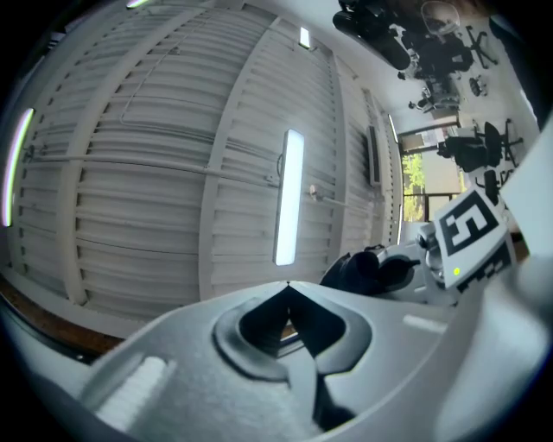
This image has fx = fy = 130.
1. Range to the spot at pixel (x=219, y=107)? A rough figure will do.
about 91 cm
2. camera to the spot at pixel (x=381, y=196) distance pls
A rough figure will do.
about 209 cm
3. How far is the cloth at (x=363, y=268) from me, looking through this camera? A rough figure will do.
about 13 cm
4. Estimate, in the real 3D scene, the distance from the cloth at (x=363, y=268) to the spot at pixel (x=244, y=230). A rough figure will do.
about 107 cm
